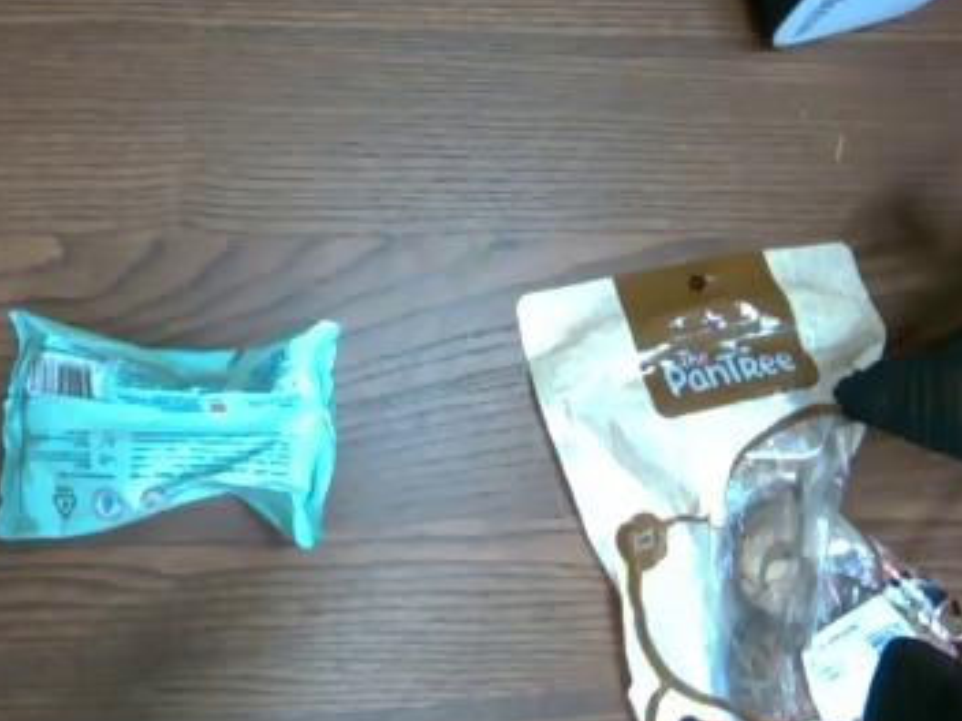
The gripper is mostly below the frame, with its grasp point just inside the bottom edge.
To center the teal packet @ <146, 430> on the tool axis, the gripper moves 9 centimeters to the left and 9 centimeters down.
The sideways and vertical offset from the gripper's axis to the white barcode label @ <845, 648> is 20 centimeters to the right and 21 centimeters down.
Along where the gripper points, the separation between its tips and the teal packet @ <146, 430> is 21 centimeters.
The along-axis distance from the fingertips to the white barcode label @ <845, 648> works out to 22 centimeters.
